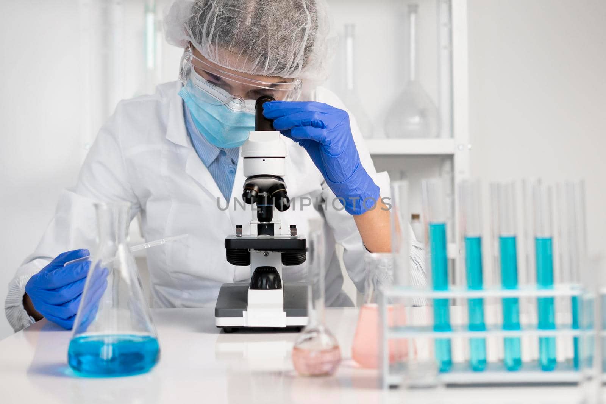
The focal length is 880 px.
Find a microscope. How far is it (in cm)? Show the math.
Pixel: (263, 241)
Opposite edges: (262, 326), (267, 95)
Apparent size = sqrt((267 - 262)^2 + (326 - 95)^2) = 231 px
Physical size ≈ 29.0 cm
Depth = focal length * physical size / apparent size = 880 * 29.0 / 231 = 110.5 cm
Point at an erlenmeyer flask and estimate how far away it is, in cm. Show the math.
Pixel: (113, 307)
Opposite edges: (112, 375), (113, 204)
Apparent size = sqrt((113 - 112)^2 + (375 - 204)^2) = 171 px
Physical size ≈ 17.9 cm
Depth = focal length * physical size / apparent size = 880 * 17.9 / 171 = 92.1 cm
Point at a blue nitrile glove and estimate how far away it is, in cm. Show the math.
Pixel: (327, 148)
Opposite edges: (287, 101), (373, 205)
Apparent size = sqrt((373 - 287)^2 + (205 - 101)^2) = 135 px
Physical size ≈ 19.8 cm
Depth = focal length * physical size / apparent size = 880 * 19.8 / 135 = 129.1 cm
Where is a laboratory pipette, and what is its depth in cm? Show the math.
Pixel: (141, 246)
Opposite edges: (64, 264), (188, 234)
Apparent size = sqrt((188 - 64)^2 + (264 - 234)^2) = 128 px
Physical size ≈ 17.2 cm
Depth = focal length * physical size / apparent size = 880 * 17.2 / 128 = 118.2 cm
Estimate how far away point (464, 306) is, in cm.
83.7
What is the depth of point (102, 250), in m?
0.93
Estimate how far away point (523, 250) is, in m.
0.83
